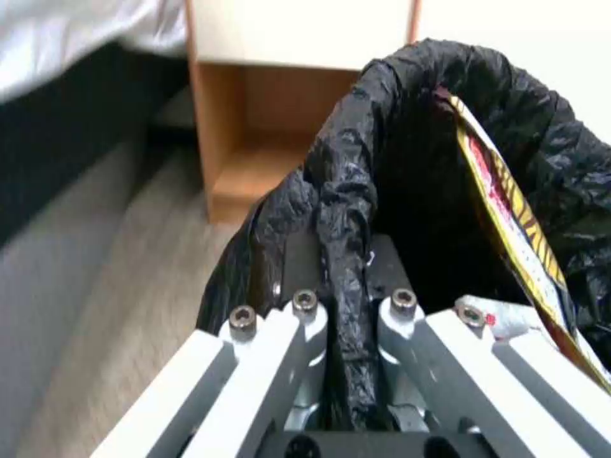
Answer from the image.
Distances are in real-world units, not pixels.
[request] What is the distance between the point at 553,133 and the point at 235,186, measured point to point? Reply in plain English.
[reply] Roughly 59.5 cm.
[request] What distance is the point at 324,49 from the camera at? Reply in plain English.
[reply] Roughly 52.7 cm from the viewpoint.
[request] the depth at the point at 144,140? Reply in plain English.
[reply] About 87.3 cm.
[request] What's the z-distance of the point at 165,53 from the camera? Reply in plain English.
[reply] 61.3 cm, roughly.
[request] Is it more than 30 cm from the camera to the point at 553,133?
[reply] Nope.
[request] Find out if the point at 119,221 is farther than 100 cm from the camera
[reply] Nope.
